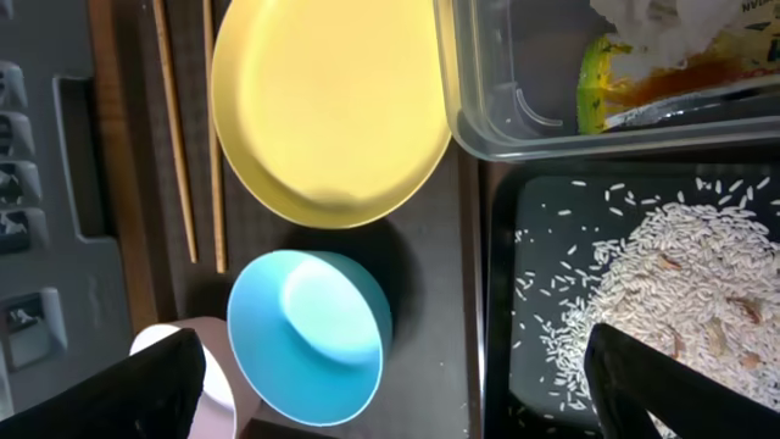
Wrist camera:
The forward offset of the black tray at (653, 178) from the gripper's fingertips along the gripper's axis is 12.7 centimetres.
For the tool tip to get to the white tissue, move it 11.5 centimetres right, 7.5 centimetres up and 10.6 centimetres forward.
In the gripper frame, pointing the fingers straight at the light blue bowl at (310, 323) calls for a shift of 6.1 centimetres left and 13.3 centimetres down.
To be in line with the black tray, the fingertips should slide 14.1 centimetres right.
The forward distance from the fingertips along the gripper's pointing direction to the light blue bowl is 17.4 centimetres.
